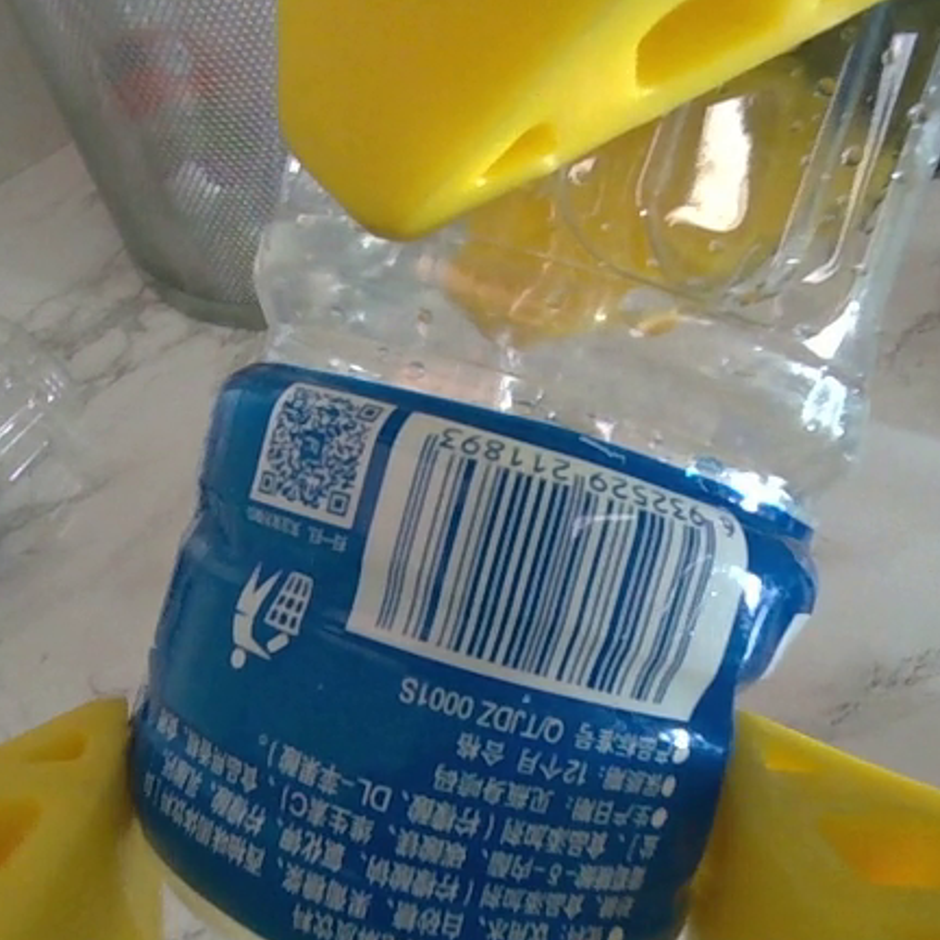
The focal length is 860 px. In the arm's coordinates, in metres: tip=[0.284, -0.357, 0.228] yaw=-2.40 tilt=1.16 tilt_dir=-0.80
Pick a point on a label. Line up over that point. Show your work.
Label: pixel (440, 634)
Where the gripper would land: (423, 764)
Offset right in the image ≈ 0.004 m
Offset up in the image ≈ -0.002 m
Image right, in the arm's axes = (cos(yaw), sin(yaw)) = (cos(-2.40), sin(-2.40)) = (-0.737, -0.675)
Image up, in the arm's axes = (-sin(yaw), cos(yaw)) = (0.675, -0.737)
Move = offset right × image right + offset up × image up = 0.004 × (-0.737, -0.675) + (-0.002) × (0.675, -0.737) = (-0.004, -0.001) m
Goal = tip + move = (0.284, -0.357) + (-0.004, -0.001) = (0.280, -0.358) m
Distance to move = √((-0.004)² + (-0.001)²) = 0.004 m
Lined up already (within 0.02 m)? 0.004 < 0.02, so yes
